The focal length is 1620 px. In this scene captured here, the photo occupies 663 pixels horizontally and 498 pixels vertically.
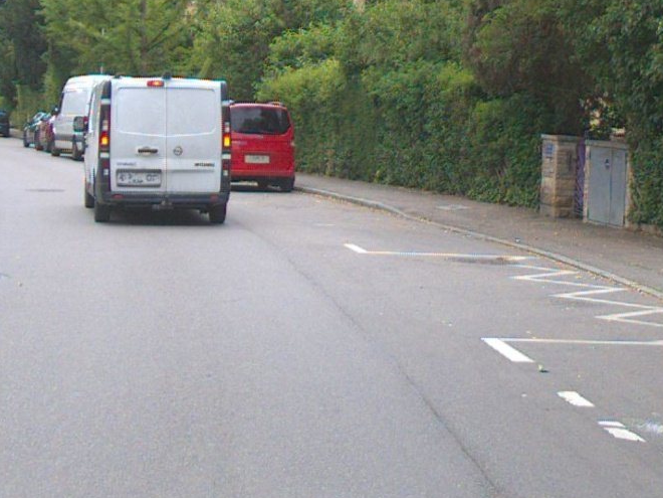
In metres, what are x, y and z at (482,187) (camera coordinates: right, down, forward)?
(2.64, -1.03, 28.31)

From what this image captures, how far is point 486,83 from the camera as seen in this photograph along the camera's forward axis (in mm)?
27500

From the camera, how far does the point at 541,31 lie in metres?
25.5

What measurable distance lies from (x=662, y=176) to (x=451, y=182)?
8.73 meters

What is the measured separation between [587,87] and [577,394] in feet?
52.8

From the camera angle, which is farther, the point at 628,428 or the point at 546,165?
the point at 546,165

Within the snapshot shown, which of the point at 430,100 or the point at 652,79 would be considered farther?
the point at 430,100

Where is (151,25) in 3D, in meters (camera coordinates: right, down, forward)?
(-7.69, -9.04, 68.67)

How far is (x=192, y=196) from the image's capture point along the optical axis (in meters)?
21.6

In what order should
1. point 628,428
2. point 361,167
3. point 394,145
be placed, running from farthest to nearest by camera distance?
point 361,167, point 394,145, point 628,428

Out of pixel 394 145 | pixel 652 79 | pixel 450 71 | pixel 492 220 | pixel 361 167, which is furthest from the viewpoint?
pixel 361 167

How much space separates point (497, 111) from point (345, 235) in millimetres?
6357

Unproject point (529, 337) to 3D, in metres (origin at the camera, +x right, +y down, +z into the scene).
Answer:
(1.47, 0.62, 12.17)

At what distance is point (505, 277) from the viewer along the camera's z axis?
54.5ft

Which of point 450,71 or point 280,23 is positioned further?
point 280,23

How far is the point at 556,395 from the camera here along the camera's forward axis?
369 inches

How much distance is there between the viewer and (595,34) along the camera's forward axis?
21.5 meters

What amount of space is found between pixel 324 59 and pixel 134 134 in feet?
68.6

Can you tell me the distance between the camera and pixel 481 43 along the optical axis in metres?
26.7

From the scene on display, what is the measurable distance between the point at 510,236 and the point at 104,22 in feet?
161

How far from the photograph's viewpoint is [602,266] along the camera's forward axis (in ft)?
57.5

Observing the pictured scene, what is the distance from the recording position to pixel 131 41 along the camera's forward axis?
66579mm

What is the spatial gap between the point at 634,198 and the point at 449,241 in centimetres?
308
